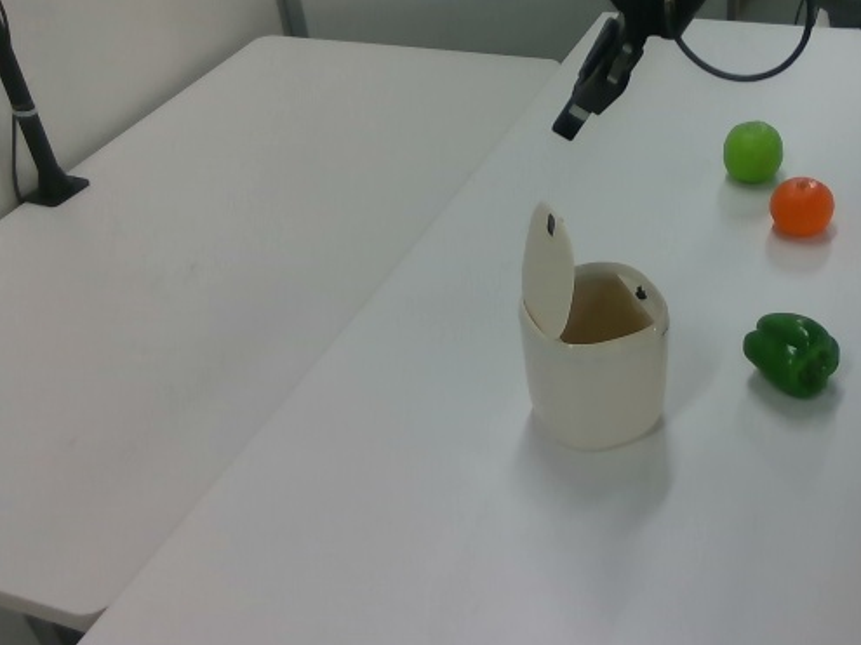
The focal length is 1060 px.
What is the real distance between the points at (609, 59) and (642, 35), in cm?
3.4
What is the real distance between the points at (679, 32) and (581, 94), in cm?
9.2
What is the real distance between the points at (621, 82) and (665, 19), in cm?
5.9
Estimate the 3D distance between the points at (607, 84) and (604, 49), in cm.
4.6
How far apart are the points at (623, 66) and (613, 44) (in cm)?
2.1
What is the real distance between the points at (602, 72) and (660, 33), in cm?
5.5
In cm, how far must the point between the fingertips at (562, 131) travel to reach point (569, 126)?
1.8
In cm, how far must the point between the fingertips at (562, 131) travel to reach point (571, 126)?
2.1
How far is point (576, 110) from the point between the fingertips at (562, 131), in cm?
3.2
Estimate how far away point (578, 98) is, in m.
0.879
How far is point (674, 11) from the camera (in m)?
0.828
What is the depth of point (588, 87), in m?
0.857
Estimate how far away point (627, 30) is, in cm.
83.9
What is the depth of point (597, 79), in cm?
83.9
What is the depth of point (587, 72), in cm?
88.5
